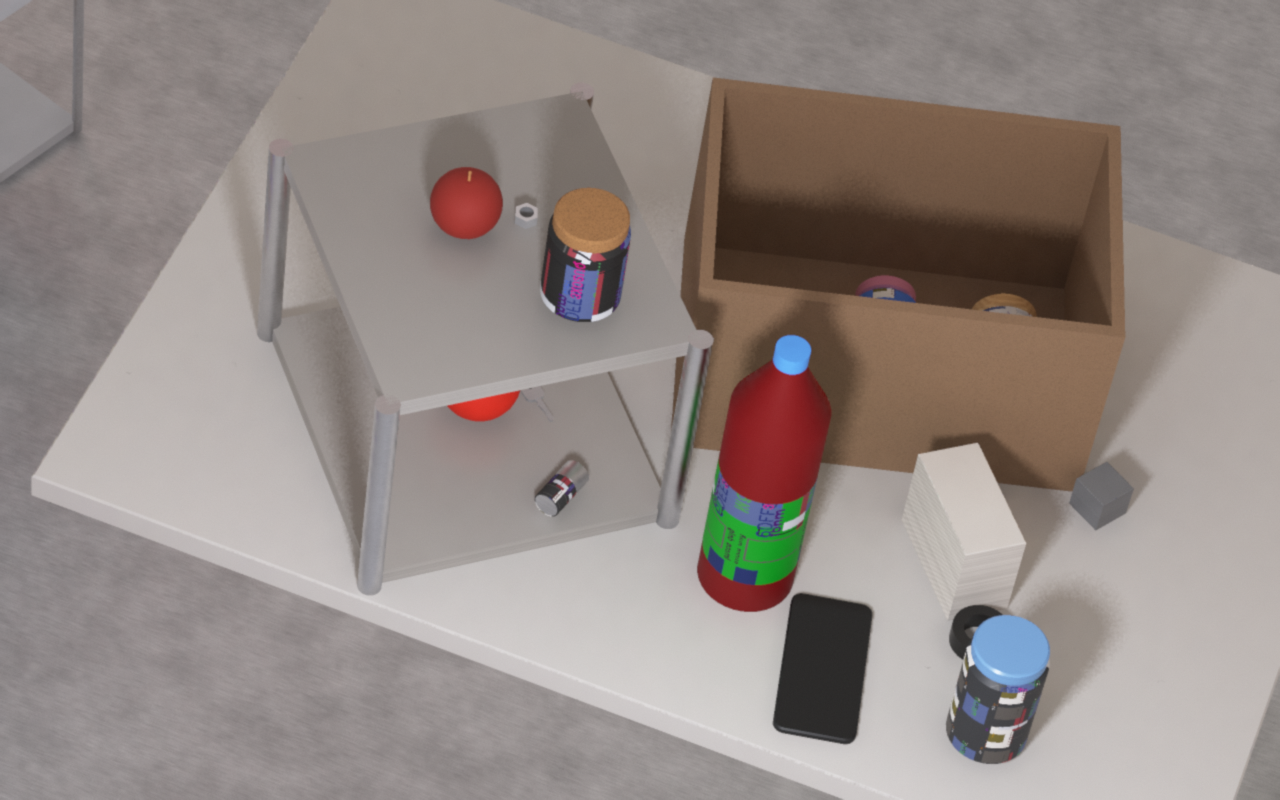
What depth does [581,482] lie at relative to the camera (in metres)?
3.806

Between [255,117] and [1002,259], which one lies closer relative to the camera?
[1002,259]

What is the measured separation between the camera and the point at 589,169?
3758 mm

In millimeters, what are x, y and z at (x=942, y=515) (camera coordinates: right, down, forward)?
(269, 103, 3760)

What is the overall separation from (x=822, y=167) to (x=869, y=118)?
0.079 m

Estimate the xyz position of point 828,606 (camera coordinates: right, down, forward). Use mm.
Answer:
(168, 184, 3782)

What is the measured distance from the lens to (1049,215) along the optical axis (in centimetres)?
399.1

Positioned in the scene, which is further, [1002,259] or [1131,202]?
[1131,202]

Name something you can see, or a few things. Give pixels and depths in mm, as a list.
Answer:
- phone (822,668): 3737 mm
- box (963,529): 3740 mm

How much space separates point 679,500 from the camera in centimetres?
380.0

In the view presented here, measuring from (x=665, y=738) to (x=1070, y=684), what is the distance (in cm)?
93.4

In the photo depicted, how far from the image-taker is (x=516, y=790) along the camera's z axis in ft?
14.947

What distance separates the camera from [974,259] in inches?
159.18

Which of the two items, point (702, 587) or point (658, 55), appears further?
point (658, 55)

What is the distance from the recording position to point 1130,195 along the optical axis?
5227 mm

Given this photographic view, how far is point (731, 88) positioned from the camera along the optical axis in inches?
152.99

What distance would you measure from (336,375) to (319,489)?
12.2 cm

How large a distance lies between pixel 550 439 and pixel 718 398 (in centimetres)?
15.8
